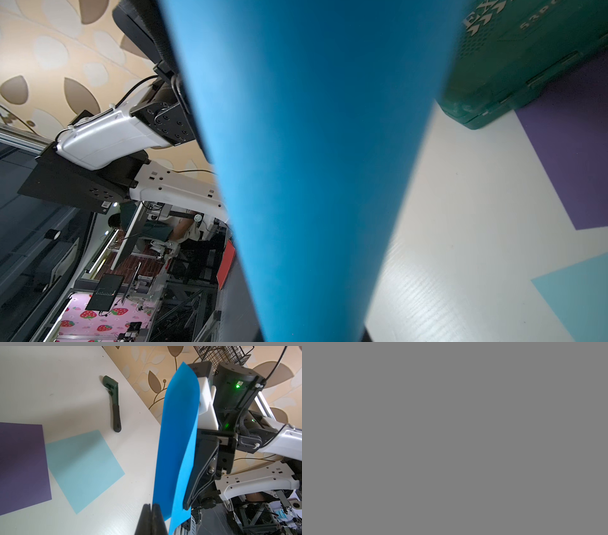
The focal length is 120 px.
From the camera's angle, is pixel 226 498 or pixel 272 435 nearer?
pixel 272 435

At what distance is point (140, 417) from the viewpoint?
540 mm

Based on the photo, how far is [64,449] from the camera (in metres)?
0.27

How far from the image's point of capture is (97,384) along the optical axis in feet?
1.43

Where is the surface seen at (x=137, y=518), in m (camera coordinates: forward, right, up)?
(0.324, -0.036, -0.193)

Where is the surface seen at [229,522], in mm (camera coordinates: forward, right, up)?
(729, 465, -459)

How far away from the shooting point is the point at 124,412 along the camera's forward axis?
481 mm

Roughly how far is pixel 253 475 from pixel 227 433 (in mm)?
309

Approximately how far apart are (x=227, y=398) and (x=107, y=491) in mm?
314

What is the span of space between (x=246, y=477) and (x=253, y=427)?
216mm

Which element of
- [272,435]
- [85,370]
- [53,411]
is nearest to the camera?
[272,435]

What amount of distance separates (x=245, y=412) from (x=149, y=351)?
553mm

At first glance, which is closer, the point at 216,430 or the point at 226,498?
the point at 216,430

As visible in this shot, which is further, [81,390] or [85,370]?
[85,370]

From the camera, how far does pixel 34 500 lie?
205mm

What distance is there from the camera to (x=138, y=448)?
44.9 centimetres

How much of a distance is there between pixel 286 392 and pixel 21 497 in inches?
34.36

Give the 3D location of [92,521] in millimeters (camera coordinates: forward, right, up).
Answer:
(249, -120, -154)

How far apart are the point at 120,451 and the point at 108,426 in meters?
0.08

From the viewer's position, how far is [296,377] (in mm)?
475

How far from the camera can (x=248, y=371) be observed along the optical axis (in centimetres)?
20.2

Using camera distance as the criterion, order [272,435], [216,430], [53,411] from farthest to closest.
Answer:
[53,411] → [272,435] → [216,430]

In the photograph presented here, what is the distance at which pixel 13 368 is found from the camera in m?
0.27
